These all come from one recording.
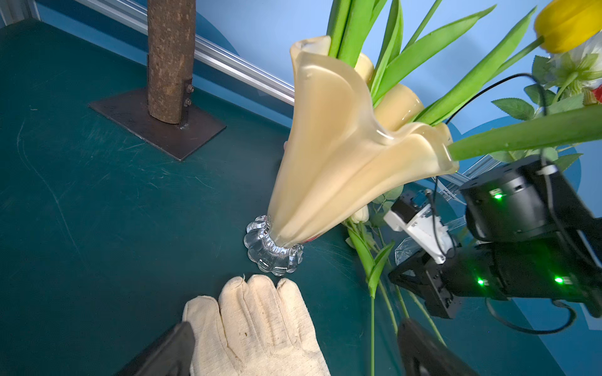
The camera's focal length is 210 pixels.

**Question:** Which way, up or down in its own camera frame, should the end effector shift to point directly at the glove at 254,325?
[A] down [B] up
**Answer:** A

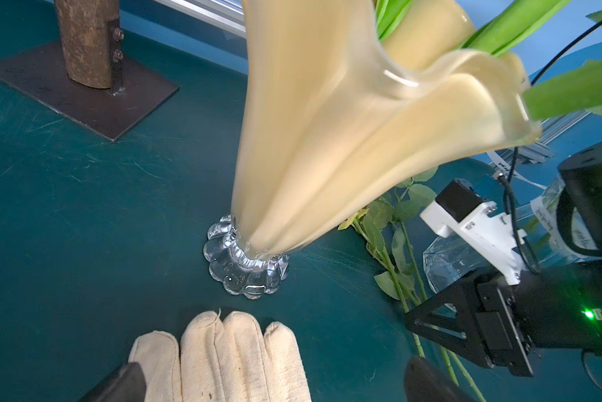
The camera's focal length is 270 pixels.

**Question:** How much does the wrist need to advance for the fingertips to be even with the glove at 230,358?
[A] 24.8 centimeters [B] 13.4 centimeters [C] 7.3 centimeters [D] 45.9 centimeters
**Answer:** C

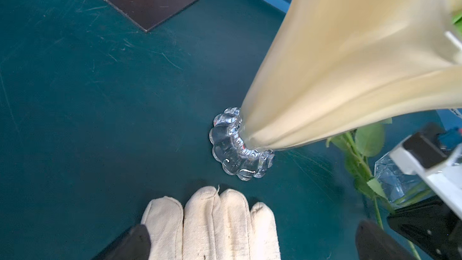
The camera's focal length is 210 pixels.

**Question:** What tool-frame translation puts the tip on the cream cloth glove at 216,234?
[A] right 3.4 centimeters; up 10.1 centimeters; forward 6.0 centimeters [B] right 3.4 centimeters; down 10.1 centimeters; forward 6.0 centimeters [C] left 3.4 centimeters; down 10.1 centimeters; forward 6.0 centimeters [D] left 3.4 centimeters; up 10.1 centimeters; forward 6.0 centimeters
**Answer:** C

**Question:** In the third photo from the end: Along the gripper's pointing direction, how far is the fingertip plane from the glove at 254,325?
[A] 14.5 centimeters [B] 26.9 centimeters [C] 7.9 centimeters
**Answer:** C

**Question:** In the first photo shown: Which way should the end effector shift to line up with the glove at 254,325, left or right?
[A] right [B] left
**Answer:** B

